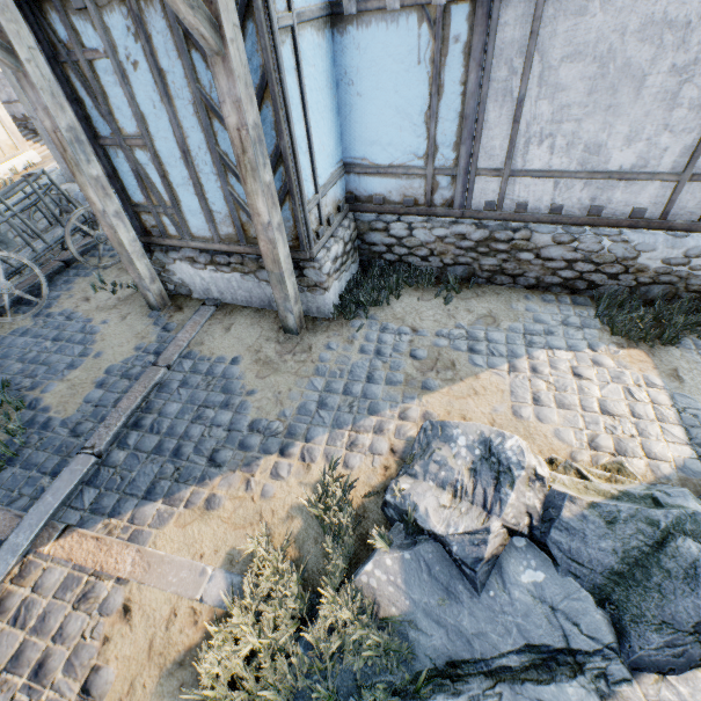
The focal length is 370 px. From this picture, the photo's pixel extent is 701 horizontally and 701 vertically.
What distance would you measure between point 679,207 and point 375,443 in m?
4.80

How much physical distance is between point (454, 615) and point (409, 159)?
17.7ft

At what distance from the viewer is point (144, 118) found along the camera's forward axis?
454 cm

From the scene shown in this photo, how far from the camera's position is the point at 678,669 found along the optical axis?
98.3 inches

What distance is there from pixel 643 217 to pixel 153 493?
22.3 feet

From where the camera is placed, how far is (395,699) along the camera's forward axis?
7.99 ft

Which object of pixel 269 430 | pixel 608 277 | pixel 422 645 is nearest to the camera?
pixel 422 645

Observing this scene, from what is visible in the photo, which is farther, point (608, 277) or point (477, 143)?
point (608, 277)

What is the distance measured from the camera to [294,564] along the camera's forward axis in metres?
3.32

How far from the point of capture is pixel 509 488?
302 centimetres

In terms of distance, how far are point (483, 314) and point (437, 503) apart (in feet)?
10.7

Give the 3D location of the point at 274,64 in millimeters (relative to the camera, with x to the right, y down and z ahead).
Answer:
(-760, -2823, 3694)

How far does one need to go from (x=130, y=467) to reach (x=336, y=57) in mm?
5646

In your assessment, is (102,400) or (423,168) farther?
(423,168)

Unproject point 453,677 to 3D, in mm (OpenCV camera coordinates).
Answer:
(713, 2270, 2551)

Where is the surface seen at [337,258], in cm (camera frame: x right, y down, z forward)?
(-20, -137, 559)

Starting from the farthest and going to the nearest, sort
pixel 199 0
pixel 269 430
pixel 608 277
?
pixel 608 277
pixel 269 430
pixel 199 0

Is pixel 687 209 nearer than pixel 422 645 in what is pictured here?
No

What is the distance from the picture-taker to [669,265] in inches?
198

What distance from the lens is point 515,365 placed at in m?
4.80

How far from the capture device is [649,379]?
447 cm

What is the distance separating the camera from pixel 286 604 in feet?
9.46

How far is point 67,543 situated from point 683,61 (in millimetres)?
7890
